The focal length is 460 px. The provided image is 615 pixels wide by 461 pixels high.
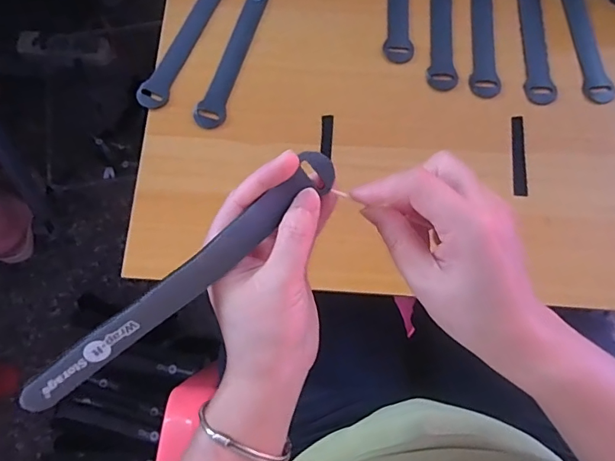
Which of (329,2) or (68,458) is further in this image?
(68,458)

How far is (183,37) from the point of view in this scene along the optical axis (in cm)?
42.3

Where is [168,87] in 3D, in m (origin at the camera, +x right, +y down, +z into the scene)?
(-0.126, -0.130, 0.409)

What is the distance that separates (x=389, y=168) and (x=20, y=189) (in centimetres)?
69.7

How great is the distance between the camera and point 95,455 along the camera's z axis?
72.3 centimetres

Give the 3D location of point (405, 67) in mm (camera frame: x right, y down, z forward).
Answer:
(88, -149, 414)

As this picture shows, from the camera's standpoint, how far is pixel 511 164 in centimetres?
39.0

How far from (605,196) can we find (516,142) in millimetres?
86

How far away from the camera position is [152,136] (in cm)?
39.7

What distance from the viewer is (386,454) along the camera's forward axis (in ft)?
1.127

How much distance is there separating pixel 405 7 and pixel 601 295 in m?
0.304

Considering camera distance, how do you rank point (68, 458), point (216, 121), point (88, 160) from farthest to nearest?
point (88, 160), point (68, 458), point (216, 121)

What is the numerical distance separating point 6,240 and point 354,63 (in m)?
0.677

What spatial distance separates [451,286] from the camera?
24.6cm

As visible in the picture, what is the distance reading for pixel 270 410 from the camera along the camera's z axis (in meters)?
0.257

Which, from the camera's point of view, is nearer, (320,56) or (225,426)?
(225,426)

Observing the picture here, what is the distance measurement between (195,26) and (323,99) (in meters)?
0.144

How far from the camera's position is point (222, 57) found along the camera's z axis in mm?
416

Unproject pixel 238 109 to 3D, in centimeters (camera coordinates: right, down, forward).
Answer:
(-6.1, -10.8, 40.3)

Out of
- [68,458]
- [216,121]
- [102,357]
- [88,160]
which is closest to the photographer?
[102,357]

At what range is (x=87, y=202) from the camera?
90.9 centimetres

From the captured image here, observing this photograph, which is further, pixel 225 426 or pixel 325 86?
pixel 325 86
